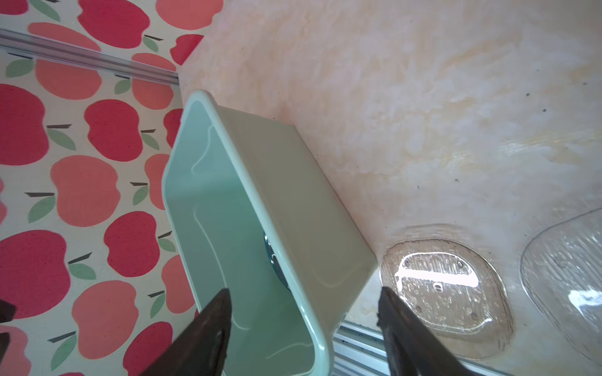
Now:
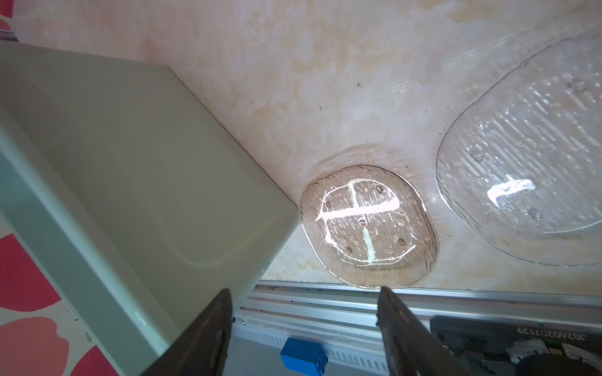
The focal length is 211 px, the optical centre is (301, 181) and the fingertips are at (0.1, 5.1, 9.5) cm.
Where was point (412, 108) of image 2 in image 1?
[502, 209]
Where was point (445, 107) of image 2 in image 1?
[533, 216]
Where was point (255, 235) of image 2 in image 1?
[352, 273]
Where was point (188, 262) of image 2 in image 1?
[320, 280]
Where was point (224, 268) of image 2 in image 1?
[332, 292]
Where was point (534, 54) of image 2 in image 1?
out of view
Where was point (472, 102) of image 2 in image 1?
[560, 221]
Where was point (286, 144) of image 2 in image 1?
[379, 205]
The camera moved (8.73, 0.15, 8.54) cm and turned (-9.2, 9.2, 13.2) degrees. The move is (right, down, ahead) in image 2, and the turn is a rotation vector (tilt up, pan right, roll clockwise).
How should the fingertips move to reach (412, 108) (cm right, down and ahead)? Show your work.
Same point in image 1: (502, 209)
Lens distortion: small
Corrected for the turn = (502, 209) rotated by (9.2, -9.2, -13.2) degrees = (444, 136)
Parallax in x = 444 − 412 = 32 px
Pixels from centre = 444 − 301 = 143 px
Depth = (focal length × move right − pixels from centre × move ahead) ÷ parallax = (211 × 8.73 − 143 × 8.54) ÷ 32 = (1842.03 − 1221.22) ÷ 32 = 620.81 ÷ 32 = 19.4 cm
Right of the camera ≈ 10.2 cm
Down from the camera ≈ -6.3 cm
Offset = (right, down, depth) − fingertips = (10.2, -6.3, 19.4) − (0.1, 5.1, 9.5) = (10.1, -11.4, 9.9) cm
If I closed now, would that point be between the fingertips? no
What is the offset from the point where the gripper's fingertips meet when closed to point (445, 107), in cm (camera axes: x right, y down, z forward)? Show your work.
Same point in image 1: (533, 216)
Lens distortion: small, but non-square pixels can throw off triangulation
Estimated depth ≈ 17.9 cm
Right of the camera ≈ 12.2 cm
Down from the camera ≈ -5.9 cm
Offset = (right, down, depth) − fingertips = (12.2, -5.9, 17.9) − (0.1, 5.1, 9.5) = (12.1, -11.0, 8.4) cm
If I closed now, would that point be between the fingertips? no
